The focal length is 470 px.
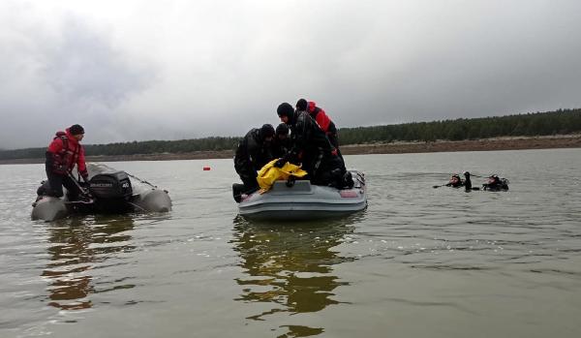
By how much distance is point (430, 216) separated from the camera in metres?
9.51

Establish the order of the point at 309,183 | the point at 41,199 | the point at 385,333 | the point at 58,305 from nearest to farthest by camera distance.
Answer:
the point at 385,333, the point at 58,305, the point at 309,183, the point at 41,199

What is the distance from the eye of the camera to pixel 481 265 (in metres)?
5.30

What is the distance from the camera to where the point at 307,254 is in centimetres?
623

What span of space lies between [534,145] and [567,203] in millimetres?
68391

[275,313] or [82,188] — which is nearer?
[275,313]

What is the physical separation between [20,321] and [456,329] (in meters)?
3.56

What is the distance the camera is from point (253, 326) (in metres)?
3.65

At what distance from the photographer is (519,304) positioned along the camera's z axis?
4.00 meters

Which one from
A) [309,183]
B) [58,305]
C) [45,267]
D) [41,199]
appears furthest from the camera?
[41,199]

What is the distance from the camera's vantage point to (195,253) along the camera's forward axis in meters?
6.61

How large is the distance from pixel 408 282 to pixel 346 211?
5.10 metres

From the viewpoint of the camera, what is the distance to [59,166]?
10648 millimetres

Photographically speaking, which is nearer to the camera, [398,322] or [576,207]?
[398,322]

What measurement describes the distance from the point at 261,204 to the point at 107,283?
431 centimetres

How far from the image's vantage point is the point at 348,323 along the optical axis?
12.0ft

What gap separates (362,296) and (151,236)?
4.94 meters

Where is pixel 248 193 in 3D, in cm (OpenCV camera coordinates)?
(-92, 53, 1019)

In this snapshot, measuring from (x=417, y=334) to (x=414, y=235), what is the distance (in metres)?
4.09

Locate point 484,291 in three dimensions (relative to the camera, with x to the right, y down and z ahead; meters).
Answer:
(1.80, 1.14, 4.36)

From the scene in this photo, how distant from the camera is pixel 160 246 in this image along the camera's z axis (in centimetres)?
722

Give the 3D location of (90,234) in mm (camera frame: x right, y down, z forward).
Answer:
(-3678, 1211, 8625)

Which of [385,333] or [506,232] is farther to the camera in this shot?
[506,232]
